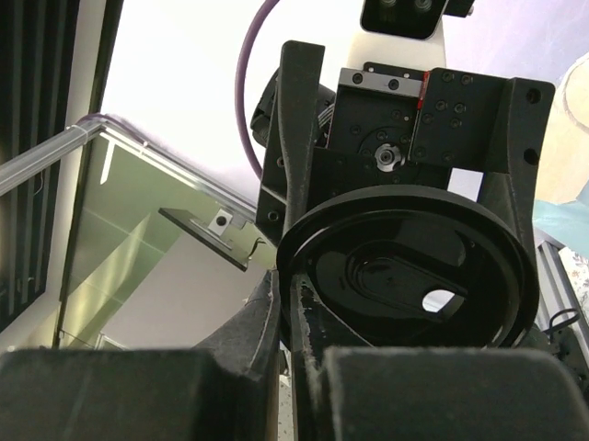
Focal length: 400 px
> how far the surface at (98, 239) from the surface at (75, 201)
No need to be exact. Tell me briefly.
Close to 42 cm.
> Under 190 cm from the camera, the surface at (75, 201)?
no
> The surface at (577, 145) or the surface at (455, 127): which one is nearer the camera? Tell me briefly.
the surface at (455, 127)
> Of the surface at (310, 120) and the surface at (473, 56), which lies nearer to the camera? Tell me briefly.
That would be the surface at (310, 120).
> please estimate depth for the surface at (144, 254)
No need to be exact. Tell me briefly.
342 cm or so.
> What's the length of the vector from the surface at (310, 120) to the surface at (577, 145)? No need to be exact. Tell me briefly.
My estimate is 33 cm.
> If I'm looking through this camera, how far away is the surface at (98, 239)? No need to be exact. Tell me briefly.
Estimated at 345 cm.
